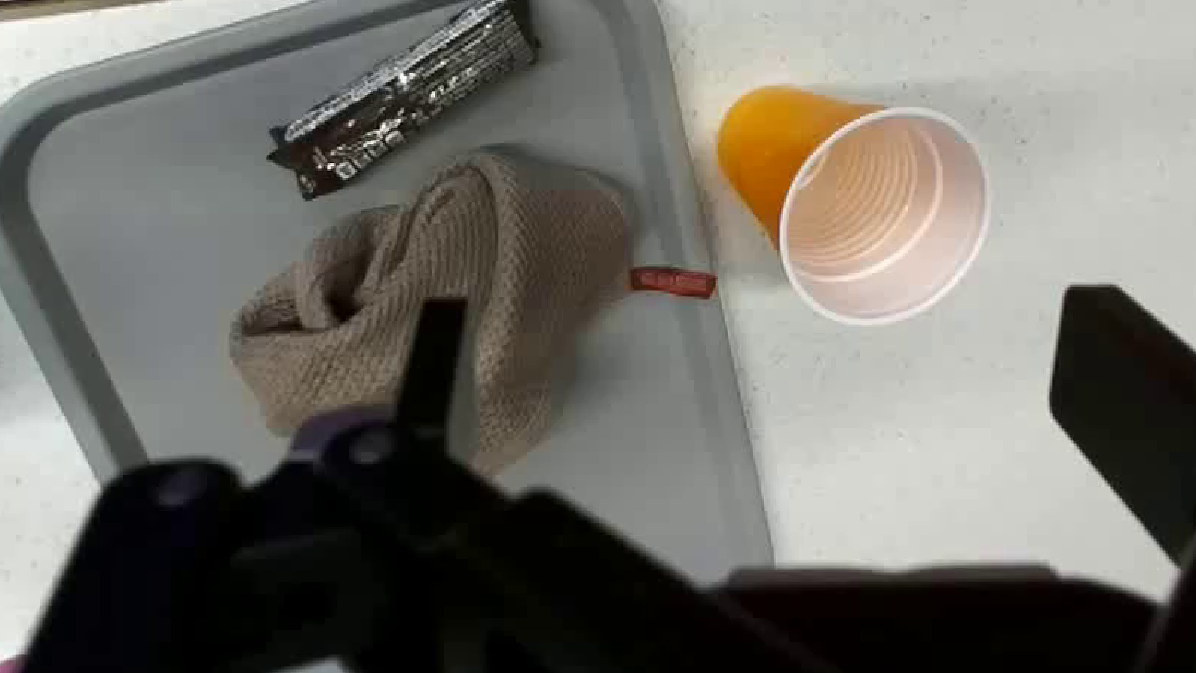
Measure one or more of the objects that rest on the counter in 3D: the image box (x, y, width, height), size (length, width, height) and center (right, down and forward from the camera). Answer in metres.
- orange plastic cup: [718, 86, 270, 239], [0.102, 0.088, 0.126], [0.105, -0.070, 0.480] m

